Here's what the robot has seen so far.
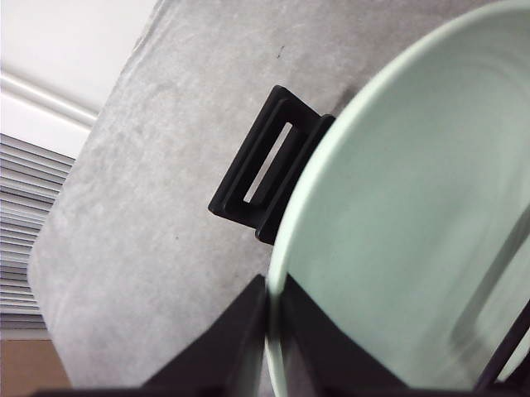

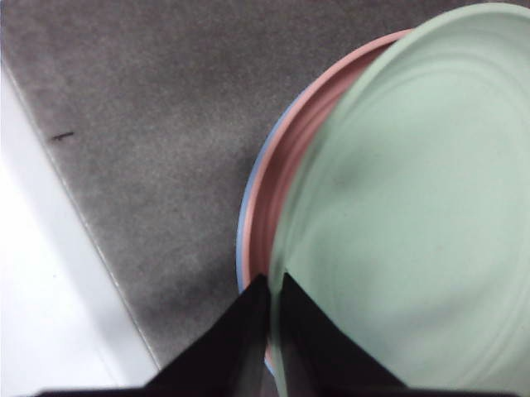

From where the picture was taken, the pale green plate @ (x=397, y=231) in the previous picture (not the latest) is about 15.7 cm away.
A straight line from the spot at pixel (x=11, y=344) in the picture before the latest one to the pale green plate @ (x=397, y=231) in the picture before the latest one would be 175.0 cm long.
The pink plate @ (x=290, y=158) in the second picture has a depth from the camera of 16.9 cm.
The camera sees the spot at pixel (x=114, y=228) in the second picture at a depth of 17.0 cm.
